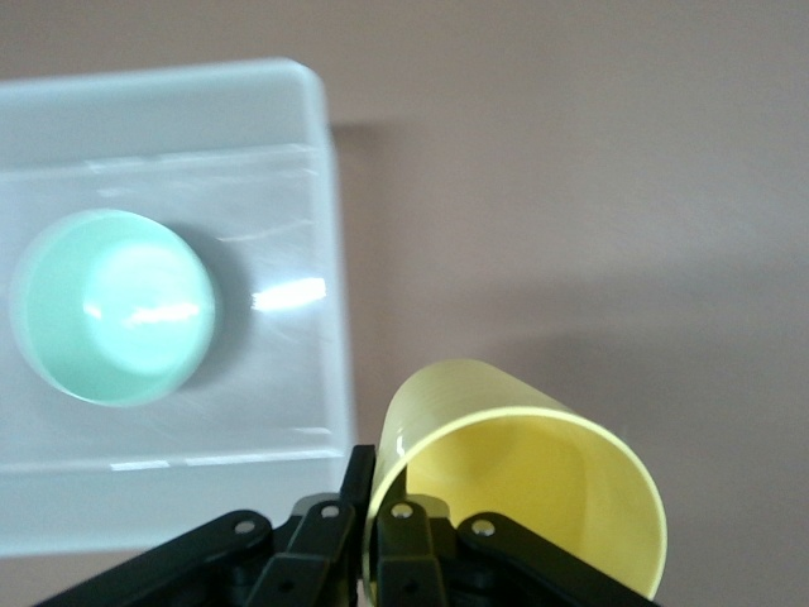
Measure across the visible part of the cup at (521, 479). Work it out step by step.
Physical span ≈ 7.4 cm
Endpoints: (374, 483), (652, 477)
Span in the image = √((652 - 374)² + (483 - 477)²) = 278 px
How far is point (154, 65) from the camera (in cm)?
34.0
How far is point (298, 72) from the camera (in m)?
0.237
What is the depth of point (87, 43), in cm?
34.0
